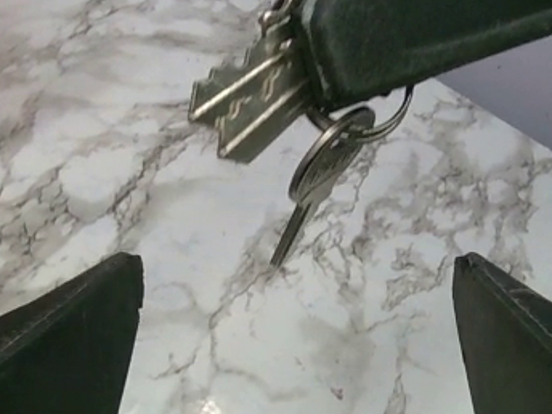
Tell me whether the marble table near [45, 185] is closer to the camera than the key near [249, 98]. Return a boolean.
False
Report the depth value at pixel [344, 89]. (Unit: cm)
It's about 8.7 cm away.
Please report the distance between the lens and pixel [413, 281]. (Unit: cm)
Roughly 46.8 cm from the viewpoint.
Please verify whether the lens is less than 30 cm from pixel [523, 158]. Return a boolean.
False
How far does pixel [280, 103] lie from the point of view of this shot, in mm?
Maybe 85 mm.
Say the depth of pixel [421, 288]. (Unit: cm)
It's 46.5 cm away.
